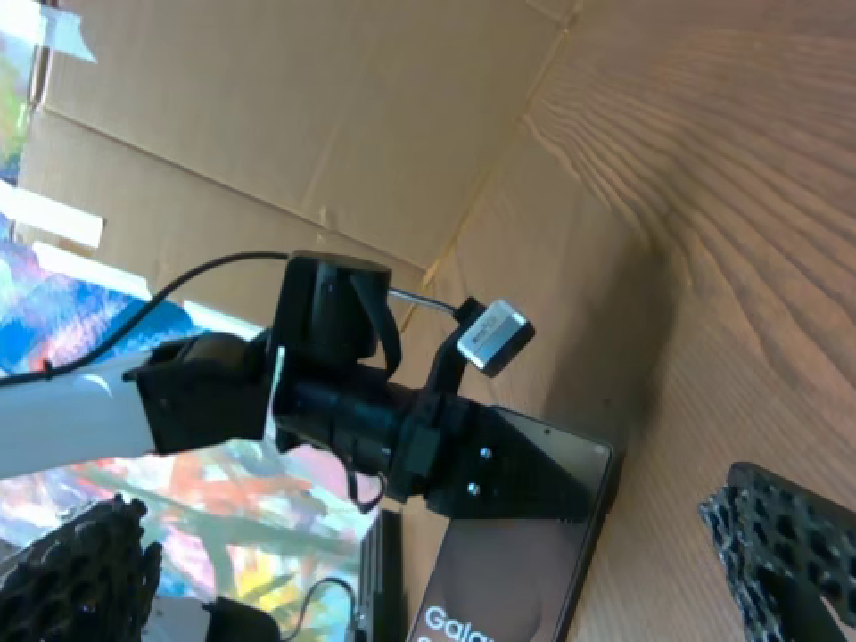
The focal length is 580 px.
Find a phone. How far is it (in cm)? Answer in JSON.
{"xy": [512, 562], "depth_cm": 33.8}
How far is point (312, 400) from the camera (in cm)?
36.6
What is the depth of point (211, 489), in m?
1.13
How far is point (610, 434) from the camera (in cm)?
34.4
